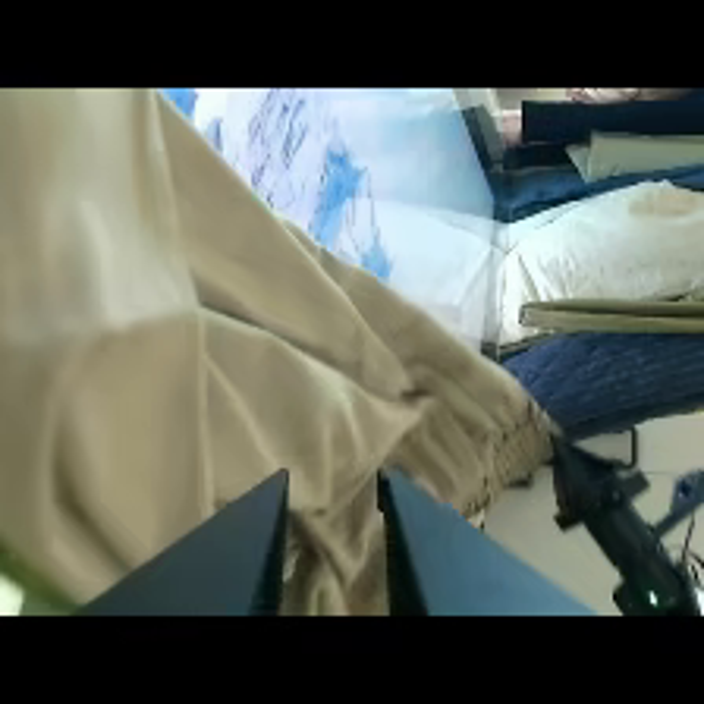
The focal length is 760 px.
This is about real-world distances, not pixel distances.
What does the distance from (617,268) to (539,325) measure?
6.02 inches

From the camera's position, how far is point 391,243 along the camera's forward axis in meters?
0.831

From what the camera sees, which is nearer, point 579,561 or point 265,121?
point 265,121

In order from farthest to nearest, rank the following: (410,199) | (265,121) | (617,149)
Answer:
(617,149)
(410,199)
(265,121)

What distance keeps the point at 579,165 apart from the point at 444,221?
41.2 cm

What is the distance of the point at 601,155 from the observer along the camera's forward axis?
125.6 cm

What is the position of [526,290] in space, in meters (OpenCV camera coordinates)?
(0.328, -0.123, 1.256)

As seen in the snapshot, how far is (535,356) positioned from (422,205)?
1.302 ft

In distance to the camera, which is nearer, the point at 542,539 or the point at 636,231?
the point at 636,231

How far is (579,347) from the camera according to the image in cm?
116.7

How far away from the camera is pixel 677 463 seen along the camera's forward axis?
8.001ft

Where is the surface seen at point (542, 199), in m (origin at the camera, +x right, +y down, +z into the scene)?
(0.370, -0.287, 1.313)

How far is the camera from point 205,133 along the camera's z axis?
0.497 metres

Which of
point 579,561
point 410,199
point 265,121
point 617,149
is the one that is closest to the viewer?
point 265,121

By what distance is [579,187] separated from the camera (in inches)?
50.60

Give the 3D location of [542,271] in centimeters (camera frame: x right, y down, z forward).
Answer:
(35.2, -15.3, 124.8)

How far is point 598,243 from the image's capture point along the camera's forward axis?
1214 millimetres

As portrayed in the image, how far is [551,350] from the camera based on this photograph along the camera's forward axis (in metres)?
1.195

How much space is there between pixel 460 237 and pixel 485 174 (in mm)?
192

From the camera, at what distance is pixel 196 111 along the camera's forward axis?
487mm

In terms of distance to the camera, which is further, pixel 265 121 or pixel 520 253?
pixel 520 253

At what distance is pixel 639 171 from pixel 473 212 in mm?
314

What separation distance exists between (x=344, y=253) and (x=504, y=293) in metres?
0.640
